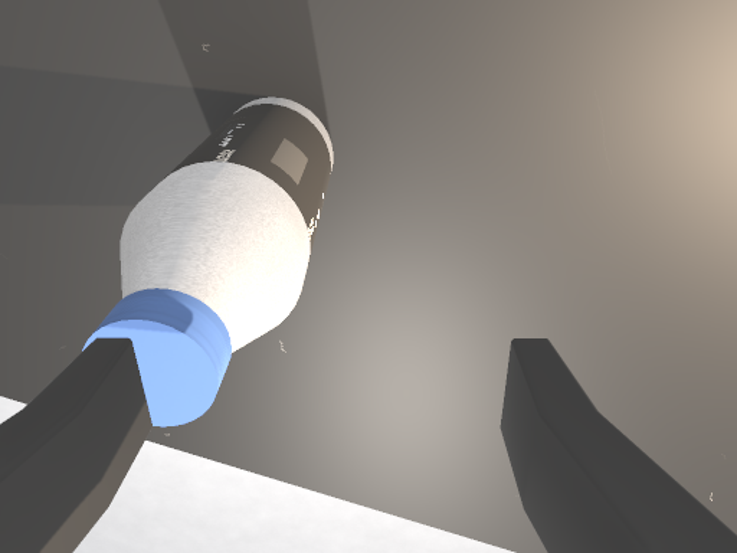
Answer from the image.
### Which of the two, the bottle at (219, 252) or the spot at (600, 146), is further from the camera?
the spot at (600, 146)

### Determine whether the spot at (88, 123) is positioned at a distance of less than 38 centimetres from the camera.
yes

### How much is the distance from the bottle at (219, 252) to the spot at (313, 133)? Roughly is fine. Write numbers in words.
eleven centimetres

### Give the 3D distance separating the spot at (413, 177) and the spot at (9, 111). Roughly is fine. Write numbers in words.
twenty centimetres

